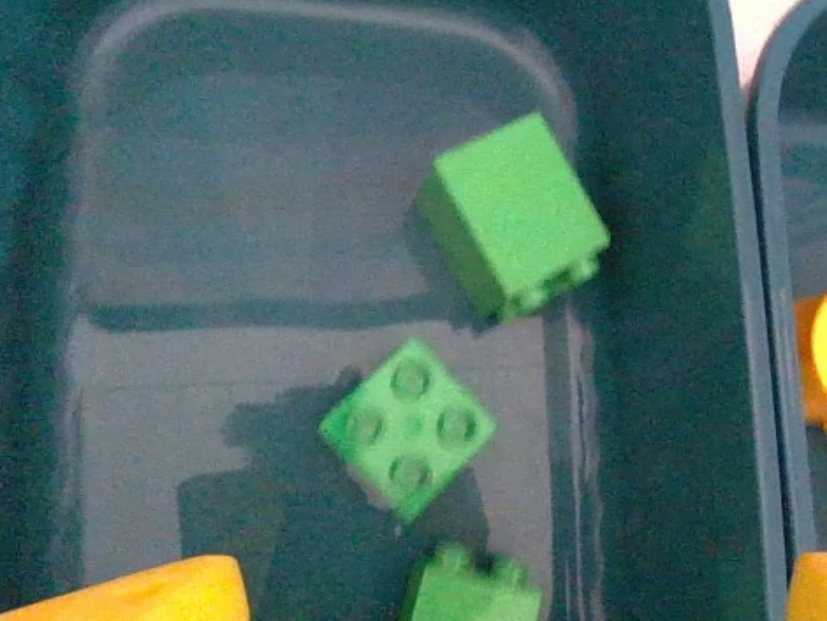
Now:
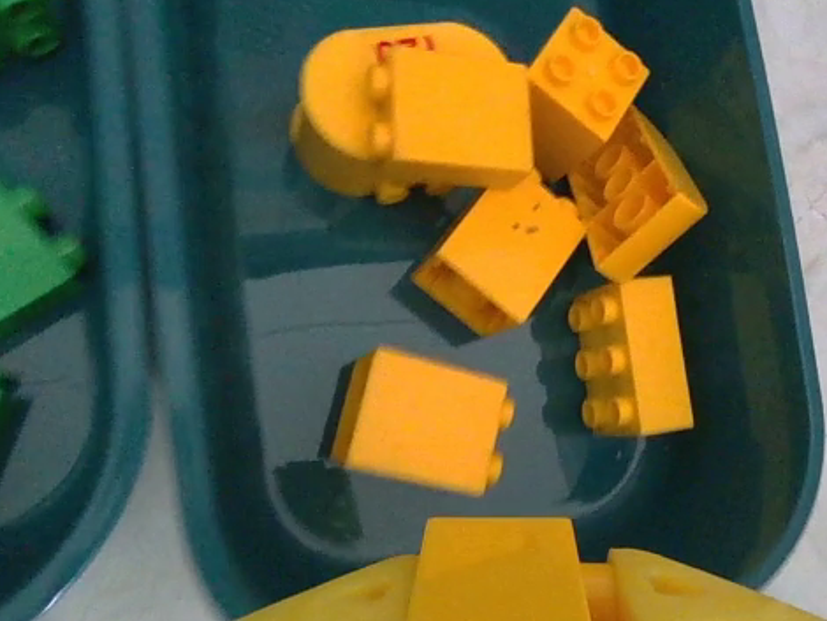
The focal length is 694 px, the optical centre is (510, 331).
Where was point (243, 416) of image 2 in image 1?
out of view
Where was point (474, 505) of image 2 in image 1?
out of view
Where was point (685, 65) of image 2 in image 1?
out of view
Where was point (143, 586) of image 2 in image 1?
out of view
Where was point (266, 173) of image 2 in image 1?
hidden
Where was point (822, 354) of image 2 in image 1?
out of view
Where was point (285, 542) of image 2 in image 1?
out of view
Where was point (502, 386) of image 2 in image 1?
out of view
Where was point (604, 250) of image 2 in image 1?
out of view
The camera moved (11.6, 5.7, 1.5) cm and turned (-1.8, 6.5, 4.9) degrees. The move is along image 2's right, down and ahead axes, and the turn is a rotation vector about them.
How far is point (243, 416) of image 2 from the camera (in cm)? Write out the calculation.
Match in image 1: out of view, so can't triangulate
Depth ≈ 19.0 cm
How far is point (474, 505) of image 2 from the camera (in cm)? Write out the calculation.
Match in image 1: out of view, so can't triangulate
Depth ≈ 21.7 cm
